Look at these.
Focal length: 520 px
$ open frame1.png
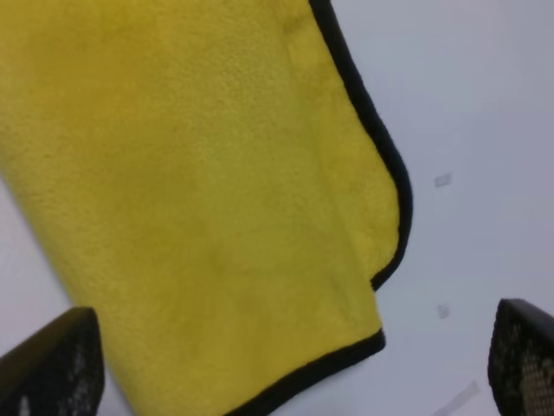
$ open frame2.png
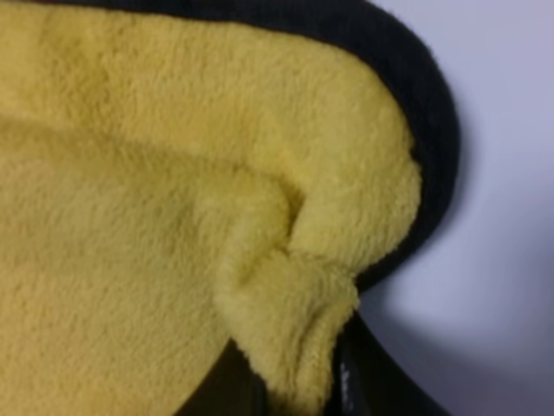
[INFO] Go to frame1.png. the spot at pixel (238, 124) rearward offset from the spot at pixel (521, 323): 11.8 cm
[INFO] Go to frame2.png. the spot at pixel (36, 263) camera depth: 11.3 cm
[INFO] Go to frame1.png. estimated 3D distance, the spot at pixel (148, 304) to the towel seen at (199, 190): 5.1 cm
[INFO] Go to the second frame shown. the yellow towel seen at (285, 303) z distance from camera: 9.4 cm
